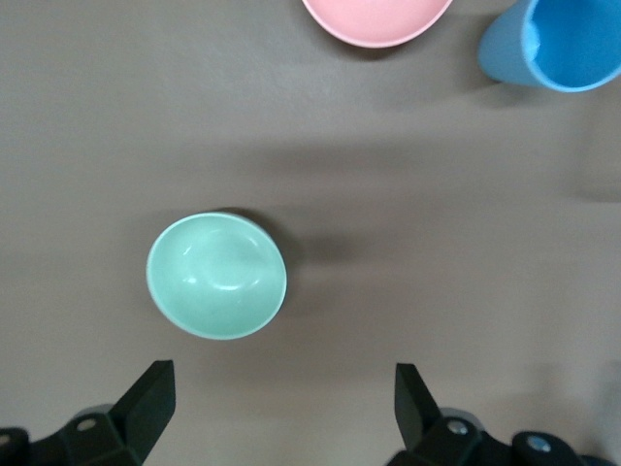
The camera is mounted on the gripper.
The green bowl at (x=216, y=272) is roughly 136 mm across.
